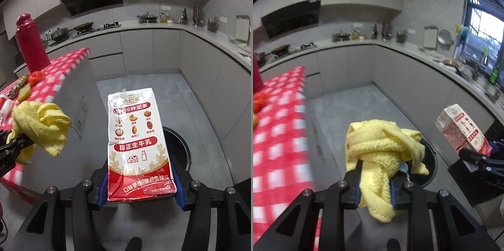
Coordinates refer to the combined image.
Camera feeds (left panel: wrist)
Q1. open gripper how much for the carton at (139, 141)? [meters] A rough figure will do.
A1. That'd be about 0.05 m.

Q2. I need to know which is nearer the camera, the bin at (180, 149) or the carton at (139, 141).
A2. The carton is nearer the lens.

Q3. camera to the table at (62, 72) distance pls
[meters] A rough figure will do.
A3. Roughly 0.37 m.

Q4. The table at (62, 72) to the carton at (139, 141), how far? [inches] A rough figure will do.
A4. Around 18 in.

